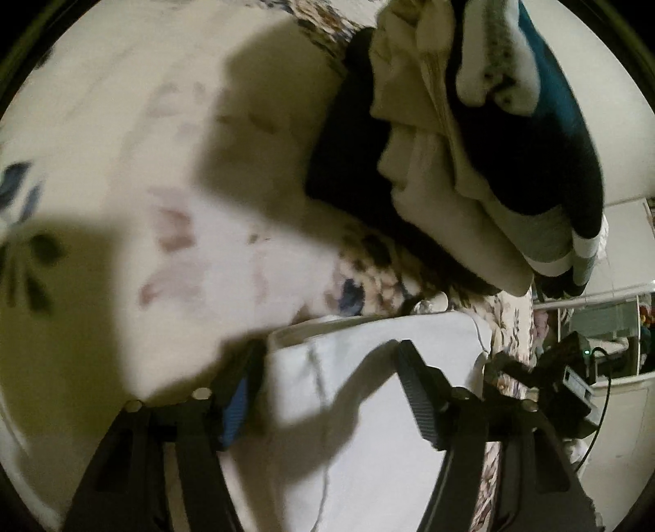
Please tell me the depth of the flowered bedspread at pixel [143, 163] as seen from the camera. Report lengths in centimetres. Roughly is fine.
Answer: 8cm
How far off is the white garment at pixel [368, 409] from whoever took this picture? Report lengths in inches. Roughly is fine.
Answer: 4in
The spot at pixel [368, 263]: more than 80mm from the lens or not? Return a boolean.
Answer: True
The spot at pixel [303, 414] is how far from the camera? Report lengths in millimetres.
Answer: 90mm
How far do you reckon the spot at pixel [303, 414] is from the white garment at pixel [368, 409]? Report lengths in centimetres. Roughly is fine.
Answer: 4cm
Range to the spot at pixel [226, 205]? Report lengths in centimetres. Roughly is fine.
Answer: 10cm
